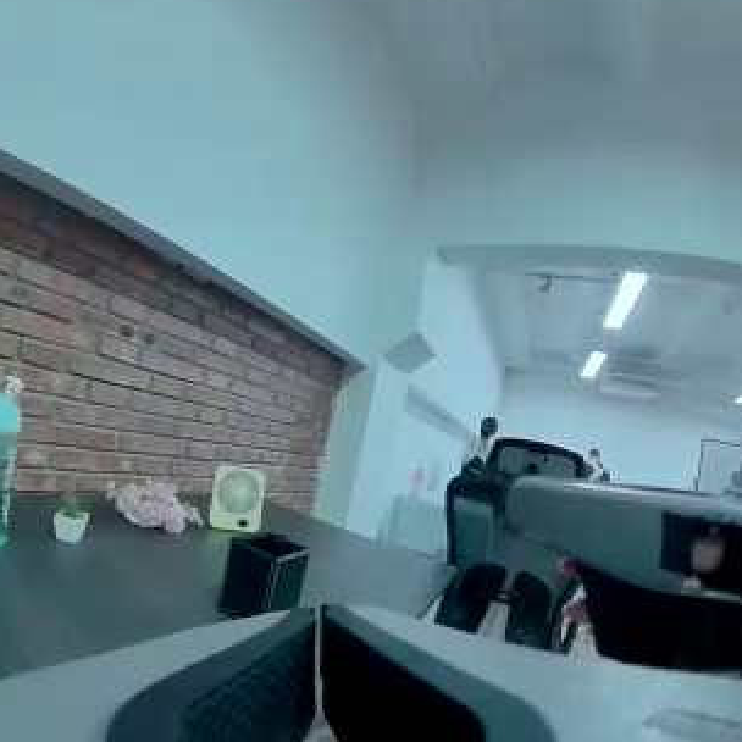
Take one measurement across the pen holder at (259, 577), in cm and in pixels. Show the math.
True size ≈ 10.9 cm
Edges: (226, 570), (300, 585)
Size in pixels = √((300 − 226)² + (585 − 570)²) = 76 px
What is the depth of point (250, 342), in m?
1.28
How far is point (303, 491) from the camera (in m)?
1.74
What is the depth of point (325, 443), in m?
1.83
